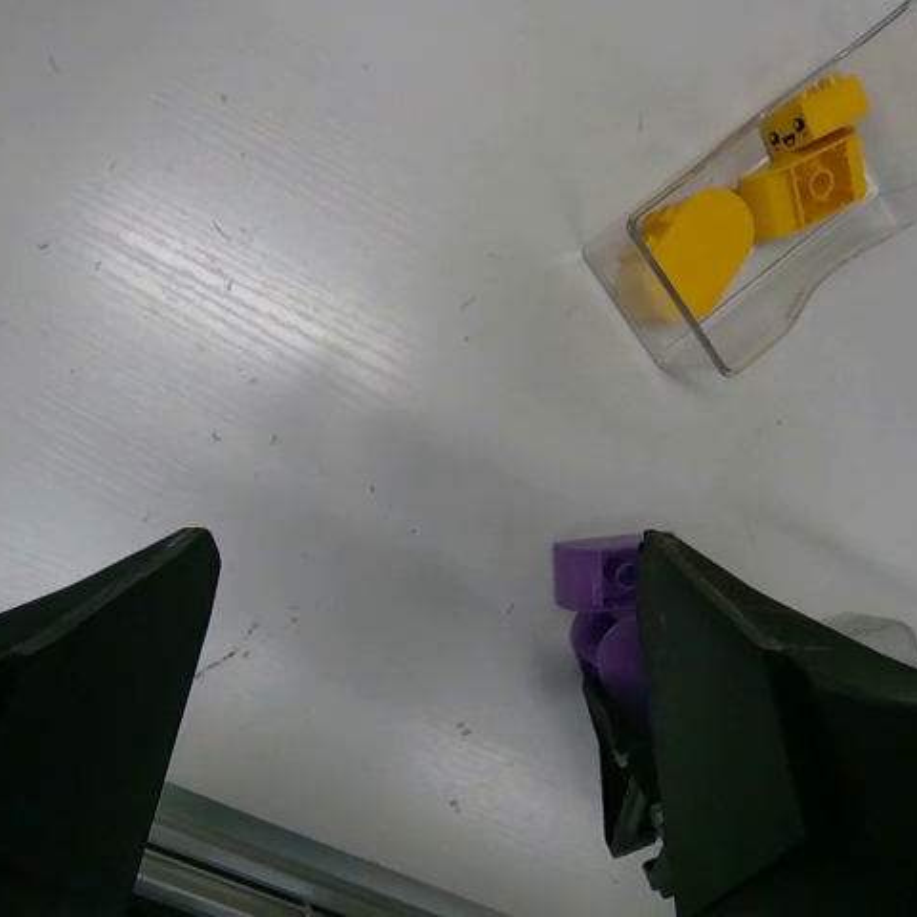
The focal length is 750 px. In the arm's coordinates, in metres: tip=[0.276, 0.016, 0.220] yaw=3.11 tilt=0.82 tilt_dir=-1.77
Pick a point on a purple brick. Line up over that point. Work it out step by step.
Purple brick: at (593, 568)
Where the gripper would land: (345, 466)
Error right in the picture ≈ 0.117 m
Error up in the picture ≈ -0.047 m
Picture right, in the arm's axes = (cos(yaw), sin(yaw)) = (cos(3.11), sin(3.11)) = (-1.000, 0.032)
Picture up, in the arm's axes = (-sin(yaw), cos(yaw)) = (-0.032, -1.000)
Move = error right · picture right + error up · picture up = 0.117 · (-1.000, 0.032) + (-0.047) · (-0.032, -1.000) = (-0.115, 0.051) m
Target = tip + move = (0.276, 0.016) + (-0.115, 0.051) = (0.161, 0.067) m
Distance to move = √((-0.115)² + 0.051²) = 0.126 m
Lined up to begin with (within 0.02 m)? 0.126 ≥ 0.02, so no
